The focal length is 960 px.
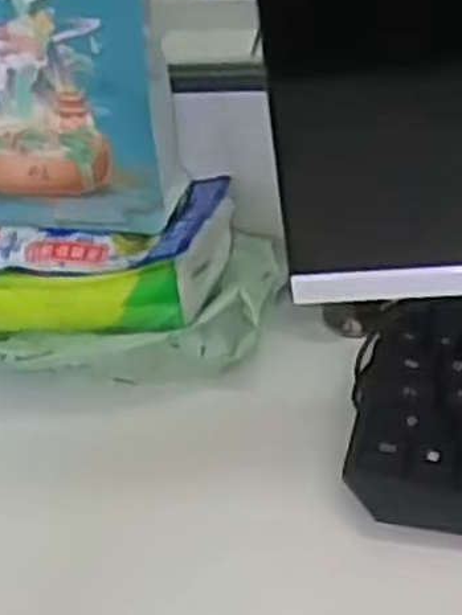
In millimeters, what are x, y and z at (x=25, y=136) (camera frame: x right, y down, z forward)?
(-111, -91, 543)

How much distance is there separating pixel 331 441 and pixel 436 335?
82 mm

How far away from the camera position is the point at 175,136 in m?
0.587

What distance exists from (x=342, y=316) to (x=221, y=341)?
8.3cm

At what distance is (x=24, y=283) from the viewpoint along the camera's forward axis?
21.53 inches

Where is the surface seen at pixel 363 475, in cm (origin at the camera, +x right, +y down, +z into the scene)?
(6.5, 8.2, 46.2)

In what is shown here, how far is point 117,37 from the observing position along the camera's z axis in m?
0.513

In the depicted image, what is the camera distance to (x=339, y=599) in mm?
442

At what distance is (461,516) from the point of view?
0.443 metres

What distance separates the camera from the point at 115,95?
0.521m

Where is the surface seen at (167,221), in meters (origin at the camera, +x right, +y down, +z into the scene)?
(-0.035, -0.047, 0.552)

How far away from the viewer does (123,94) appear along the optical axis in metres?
0.520

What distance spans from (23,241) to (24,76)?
0.087 m

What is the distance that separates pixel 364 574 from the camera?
1.459ft

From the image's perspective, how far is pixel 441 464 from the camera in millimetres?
450

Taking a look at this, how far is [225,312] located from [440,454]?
0.148 metres

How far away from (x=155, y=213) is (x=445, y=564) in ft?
0.817

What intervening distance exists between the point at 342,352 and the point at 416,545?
0.142 m
